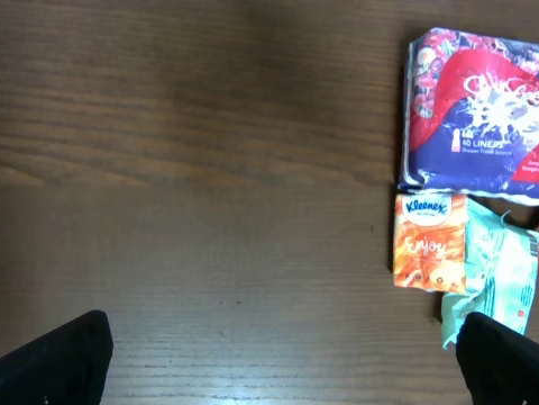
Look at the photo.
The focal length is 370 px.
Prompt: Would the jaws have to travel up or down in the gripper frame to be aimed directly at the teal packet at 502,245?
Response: Down.

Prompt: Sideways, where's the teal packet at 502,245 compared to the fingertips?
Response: 17.4 cm right.

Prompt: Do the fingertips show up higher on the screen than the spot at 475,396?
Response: Yes.

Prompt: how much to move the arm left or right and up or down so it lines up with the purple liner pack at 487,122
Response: 15.0 cm right; 0.9 cm up.

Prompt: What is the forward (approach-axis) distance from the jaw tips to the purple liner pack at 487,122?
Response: 19.3 cm.

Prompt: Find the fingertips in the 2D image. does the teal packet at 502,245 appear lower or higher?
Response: Higher.

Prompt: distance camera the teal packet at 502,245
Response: 28.6 cm.

